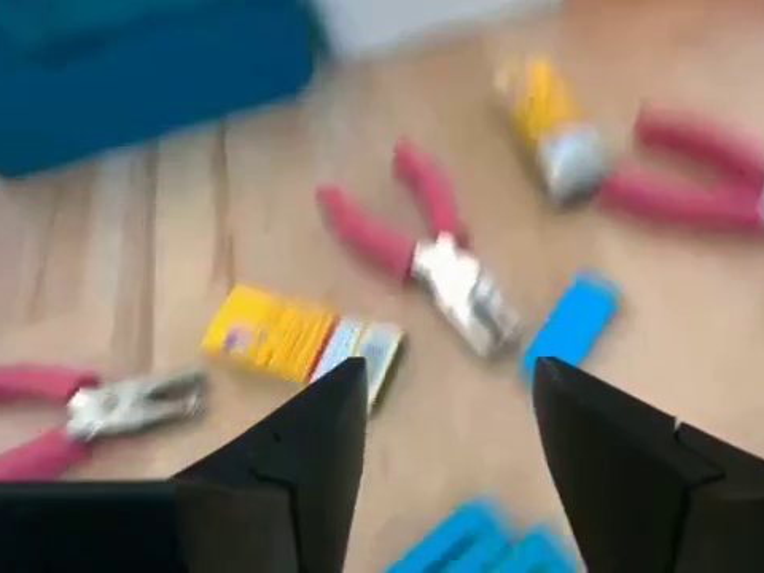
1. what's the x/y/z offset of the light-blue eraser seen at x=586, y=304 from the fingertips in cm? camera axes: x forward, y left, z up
12.2, -7.3, 1.1
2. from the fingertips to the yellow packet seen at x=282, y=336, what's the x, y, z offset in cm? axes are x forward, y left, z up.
13.8, 6.7, -0.5
